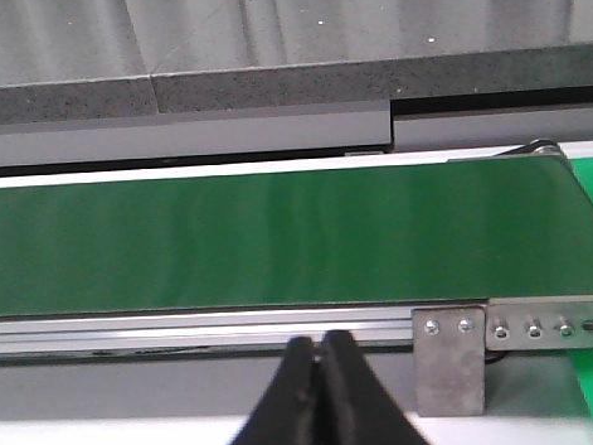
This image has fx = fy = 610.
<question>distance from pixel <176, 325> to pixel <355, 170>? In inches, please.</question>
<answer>6.6 inches</answer>
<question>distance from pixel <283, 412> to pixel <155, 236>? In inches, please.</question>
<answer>12.0 inches</answer>
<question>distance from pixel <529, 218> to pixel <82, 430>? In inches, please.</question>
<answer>10.9 inches</answer>
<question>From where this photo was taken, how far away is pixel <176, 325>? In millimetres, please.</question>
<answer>About 317 millimetres from the camera.</answer>
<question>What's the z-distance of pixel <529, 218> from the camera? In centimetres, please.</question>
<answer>Its depth is about 34.3 centimetres.</answer>
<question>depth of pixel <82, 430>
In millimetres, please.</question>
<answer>356 millimetres.</answer>
